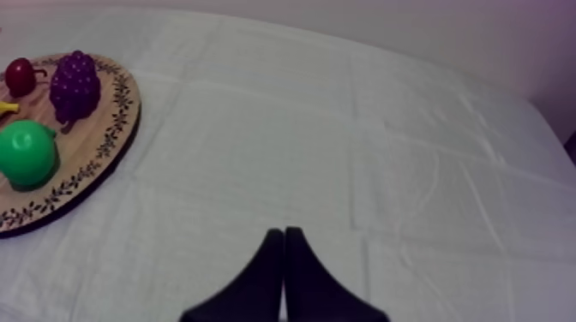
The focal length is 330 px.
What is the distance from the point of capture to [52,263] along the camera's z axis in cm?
21.2

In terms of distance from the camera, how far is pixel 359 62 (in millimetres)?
556

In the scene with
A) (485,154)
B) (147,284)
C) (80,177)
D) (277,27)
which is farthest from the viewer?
(277,27)

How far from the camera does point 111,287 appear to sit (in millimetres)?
220

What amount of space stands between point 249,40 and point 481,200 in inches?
17.00

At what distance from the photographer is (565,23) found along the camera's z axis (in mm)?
535

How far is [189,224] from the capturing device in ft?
0.915

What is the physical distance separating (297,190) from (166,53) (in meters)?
0.293

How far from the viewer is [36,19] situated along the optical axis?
1.488ft

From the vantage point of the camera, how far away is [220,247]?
27.3 centimetres

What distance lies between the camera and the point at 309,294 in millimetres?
72

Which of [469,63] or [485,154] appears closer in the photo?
[485,154]

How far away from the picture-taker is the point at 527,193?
0.438 m

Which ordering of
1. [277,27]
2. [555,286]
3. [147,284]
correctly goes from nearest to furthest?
[147,284] → [555,286] → [277,27]

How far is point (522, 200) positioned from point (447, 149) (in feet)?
0.491

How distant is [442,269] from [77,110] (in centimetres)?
42.5

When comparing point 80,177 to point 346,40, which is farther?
point 346,40

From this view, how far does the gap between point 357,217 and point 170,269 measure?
19.0 cm

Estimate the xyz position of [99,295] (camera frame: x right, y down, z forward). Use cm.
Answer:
(-15.5, 10.4, 21.3)

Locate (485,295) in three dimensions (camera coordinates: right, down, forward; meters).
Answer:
(0.208, 0.147, 0.306)

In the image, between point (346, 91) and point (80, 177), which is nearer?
point (80, 177)

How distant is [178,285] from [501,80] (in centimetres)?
75.5

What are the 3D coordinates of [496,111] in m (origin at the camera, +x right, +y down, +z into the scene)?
(0.400, -0.102, 0.579)
